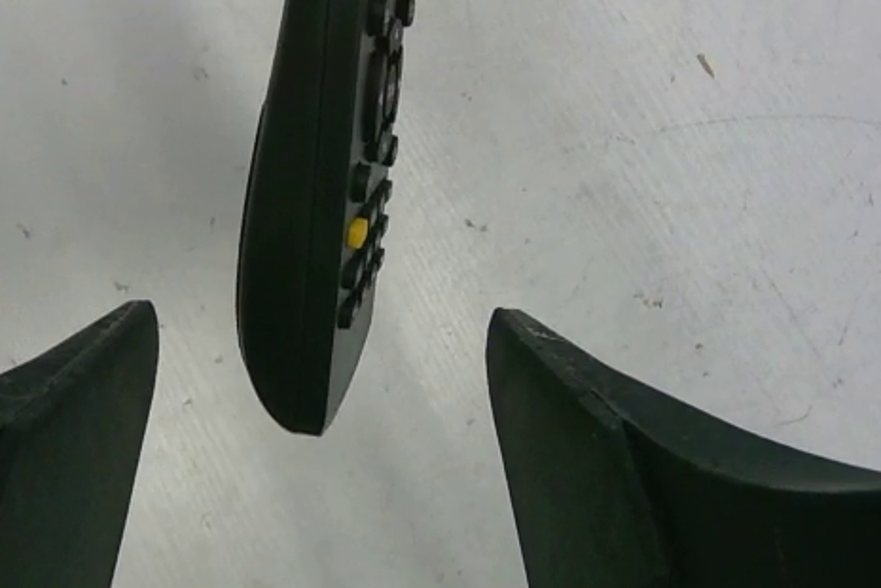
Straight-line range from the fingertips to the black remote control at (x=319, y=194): 1.4 inches.
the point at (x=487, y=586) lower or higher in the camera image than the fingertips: Lower.
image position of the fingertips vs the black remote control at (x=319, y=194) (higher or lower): Lower.
